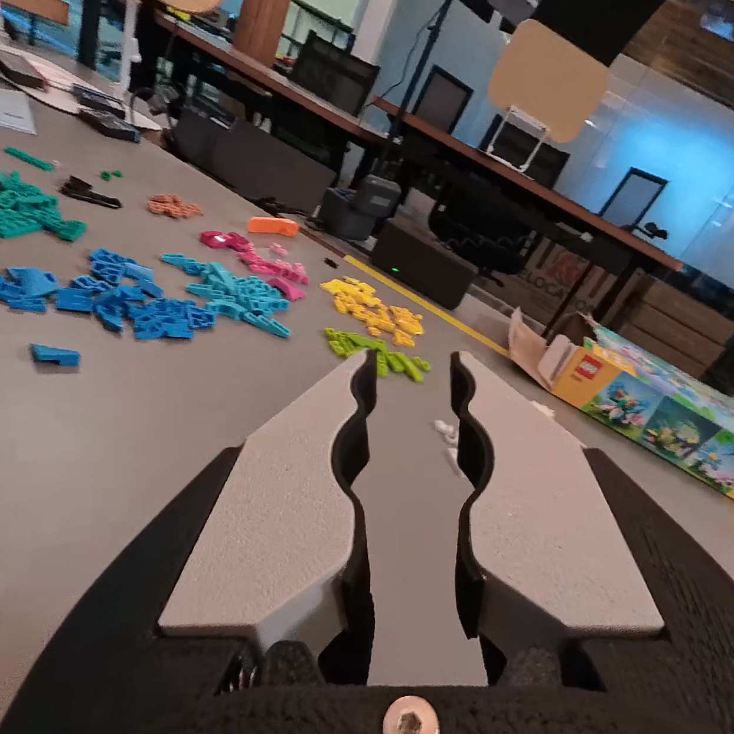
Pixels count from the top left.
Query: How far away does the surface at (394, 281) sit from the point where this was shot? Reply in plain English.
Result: It's 0.60 m away.
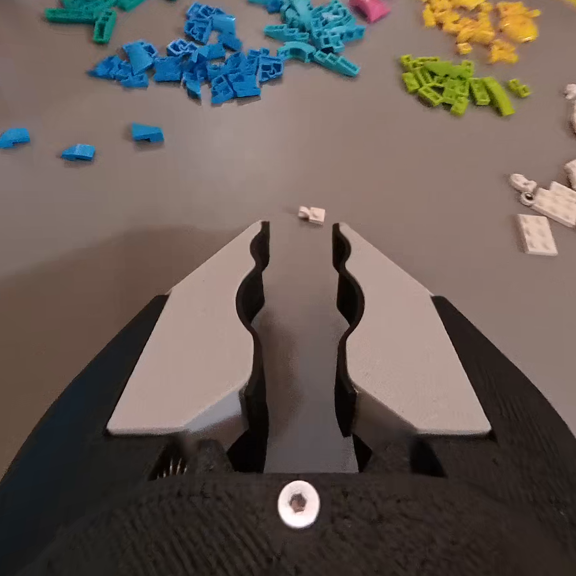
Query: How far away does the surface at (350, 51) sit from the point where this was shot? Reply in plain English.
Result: It's 0.25 m away.
